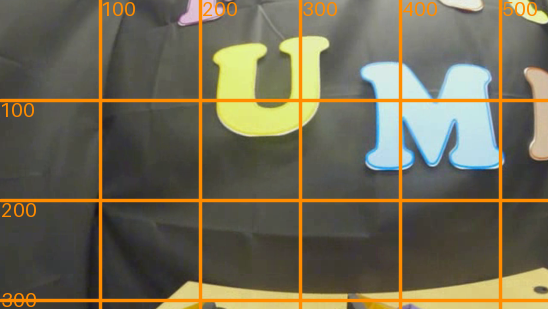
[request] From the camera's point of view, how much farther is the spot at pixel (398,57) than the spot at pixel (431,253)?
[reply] 9.2 cm.
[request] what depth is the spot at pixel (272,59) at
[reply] 78.7 cm.
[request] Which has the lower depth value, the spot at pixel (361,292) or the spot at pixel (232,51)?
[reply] The spot at pixel (361,292).
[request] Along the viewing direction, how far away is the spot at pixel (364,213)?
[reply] 64.9 cm.
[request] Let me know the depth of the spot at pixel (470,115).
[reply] 59.8 cm.
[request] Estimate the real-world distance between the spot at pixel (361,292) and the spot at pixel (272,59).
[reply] 80.2 cm.
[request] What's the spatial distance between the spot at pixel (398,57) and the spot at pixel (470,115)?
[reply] 27.5 cm.
